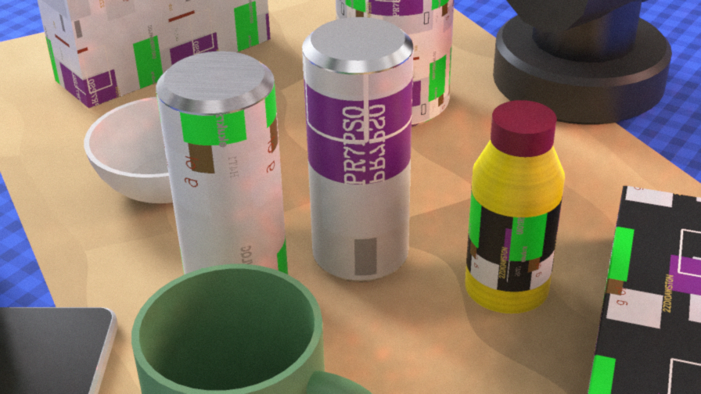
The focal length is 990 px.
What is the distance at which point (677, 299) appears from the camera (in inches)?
18.12

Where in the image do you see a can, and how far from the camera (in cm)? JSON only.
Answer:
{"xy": [359, 145], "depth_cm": 47.4}

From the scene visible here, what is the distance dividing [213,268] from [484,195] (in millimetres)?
139

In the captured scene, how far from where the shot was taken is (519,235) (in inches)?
18.85

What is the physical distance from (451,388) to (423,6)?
245 mm

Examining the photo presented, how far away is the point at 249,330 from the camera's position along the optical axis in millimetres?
437

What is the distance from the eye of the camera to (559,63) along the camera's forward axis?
0.650m

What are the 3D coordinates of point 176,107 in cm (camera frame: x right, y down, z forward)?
(-7.5, -3.9, 42.8)

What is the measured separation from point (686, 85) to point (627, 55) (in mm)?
66

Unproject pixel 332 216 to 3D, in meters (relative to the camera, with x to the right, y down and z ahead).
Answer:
(-0.009, 0.010, 0.505)

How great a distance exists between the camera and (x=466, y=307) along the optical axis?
1.685ft

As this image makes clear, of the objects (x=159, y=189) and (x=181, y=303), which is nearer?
(x=181, y=303)

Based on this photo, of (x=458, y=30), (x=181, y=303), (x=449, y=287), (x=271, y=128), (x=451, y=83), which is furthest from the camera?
(x=458, y=30)

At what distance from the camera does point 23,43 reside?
76.2 centimetres

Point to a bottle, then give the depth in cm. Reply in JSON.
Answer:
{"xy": [515, 210], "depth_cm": 47.0}

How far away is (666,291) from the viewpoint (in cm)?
46.5

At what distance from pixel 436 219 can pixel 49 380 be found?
232 mm

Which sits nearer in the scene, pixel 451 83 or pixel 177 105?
pixel 177 105

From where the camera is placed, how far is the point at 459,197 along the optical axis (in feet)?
1.940
